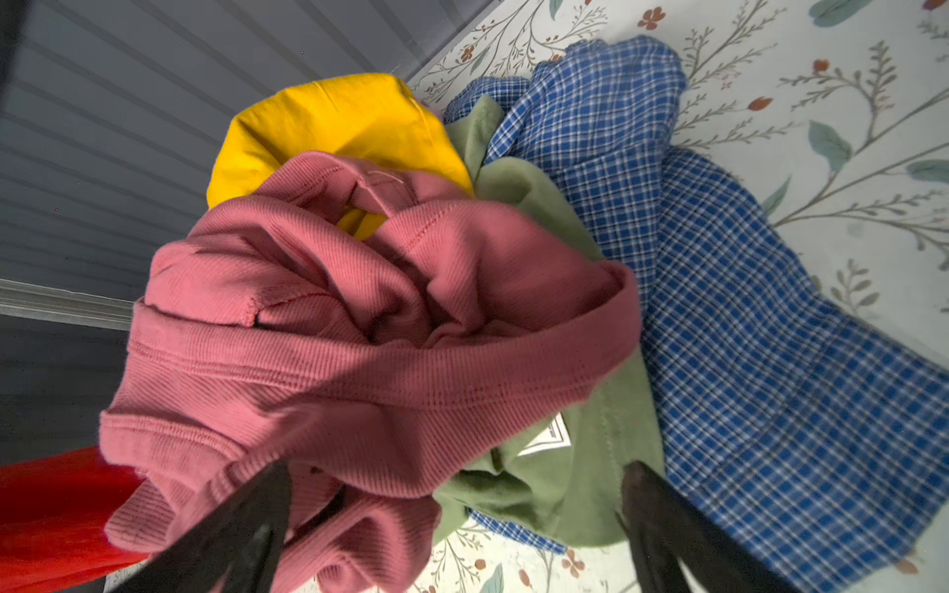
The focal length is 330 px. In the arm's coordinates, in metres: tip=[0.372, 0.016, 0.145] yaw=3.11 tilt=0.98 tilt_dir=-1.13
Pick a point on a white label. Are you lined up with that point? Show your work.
White label: at (551, 439)
Where the gripper would land if lowered vertically: (565, 453)
Error right in the picture ≈ -0.006 m
Error up in the picture ≈ 0.006 m
Picture right, in the arm's axes = (cos(yaw), sin(yaw)) = (cos(3.11), sin(3.11)) = (-1.000, 0.032)
Picture up, in the arm's axes = (-sin(yaw), cos(yaw)) = (-0.032, -1.000)
Move = error right * picture right + error up * picture up = -0.006 * (-1.000, 0.032) + 0.006 * (-0.032, -1.000) = (0.006, -0.006) m
Target = tip + move = (0.372, 0.016) + (0.006, -0.006) = (0.378, 0.010) m
Length of the move = sqrt(0.006^2 + (-0.006)^2) = 0.008 m
Lined up (within 0.02 m)? 0.008 < 0.02, so yes
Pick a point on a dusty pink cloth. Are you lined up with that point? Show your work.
Dusty pink cloth: at (364, 361)
Where the gripper would land if lowered vertically: (565, 453)
Error right in the picture ≈ -0.037 m
Error up in the picture ≈ 0.034 m
Picture right, in the arm's axes = (cos(yaw), sin(yaw)) = (cos(3.11), sin(3.11)) = (-1.000, 0.032)
Picture up, in the arm's axes = (-sin(yaw), cos(yaw)) = (-0.032, -1.000)
Move = error right * picture right + error up * picture up = -0.037 * (-1.000, 0.032) + 0.034 * (-0.032, -1.000) = (0.036, -0.035) m
Target = tip + move = (0.372, 0.016) + (0.036, -0.035) = (0.408, -0.019) m
Length of the move = sqrt(0.036^2 + (-0.035)^2) = 0.050 m
Lined up (within 0.02 m)? 0.050 >= 0.02, so no
